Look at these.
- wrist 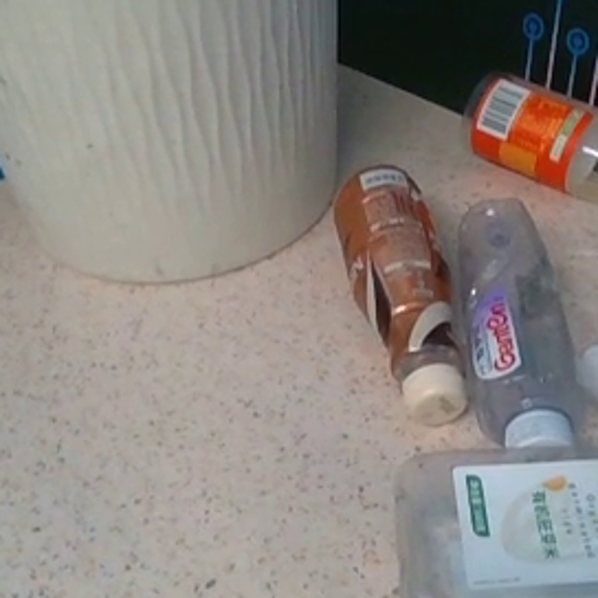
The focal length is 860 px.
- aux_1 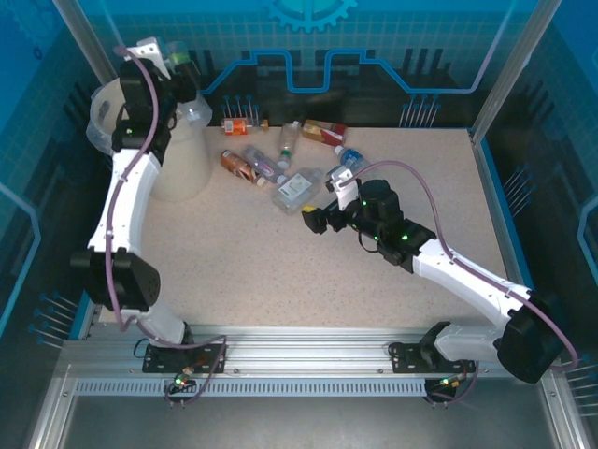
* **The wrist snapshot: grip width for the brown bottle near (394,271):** 0.052 metres
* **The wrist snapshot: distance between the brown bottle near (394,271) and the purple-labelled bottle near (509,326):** 0.075 metres
